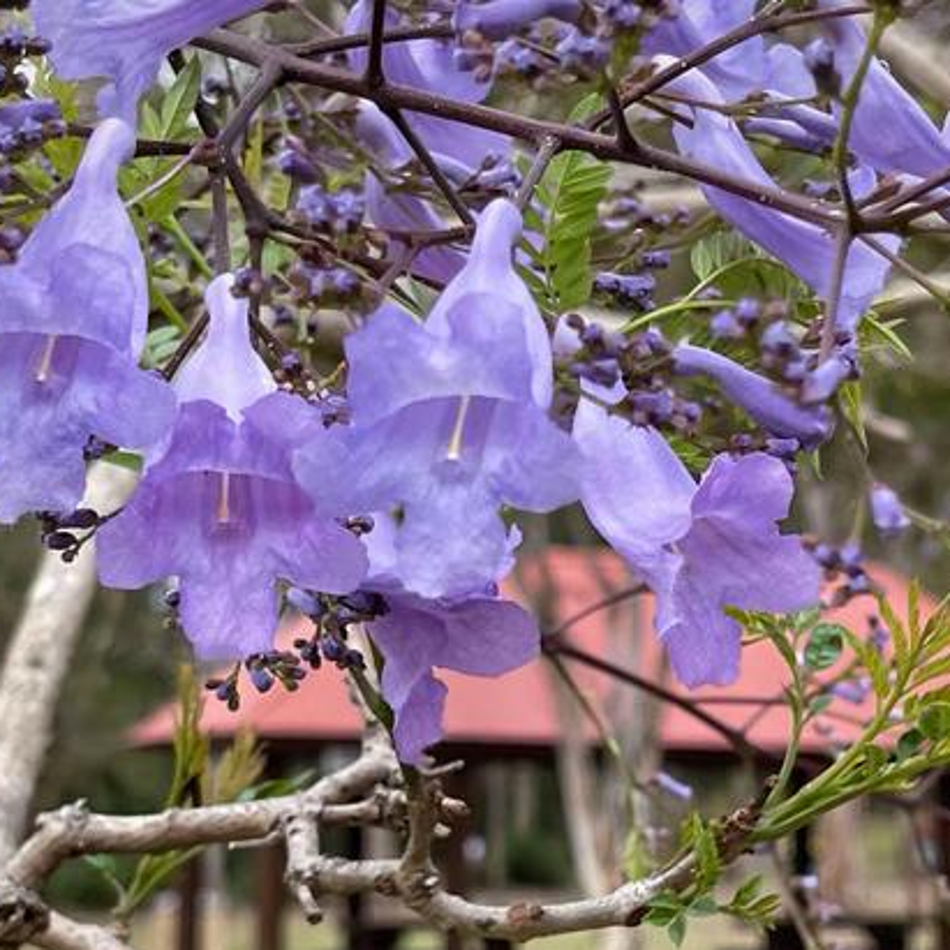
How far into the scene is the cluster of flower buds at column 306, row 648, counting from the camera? Approximately 40.7cm.
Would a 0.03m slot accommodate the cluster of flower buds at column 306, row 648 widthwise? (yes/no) Yes.
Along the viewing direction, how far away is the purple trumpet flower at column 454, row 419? Approximately 37.0cm.
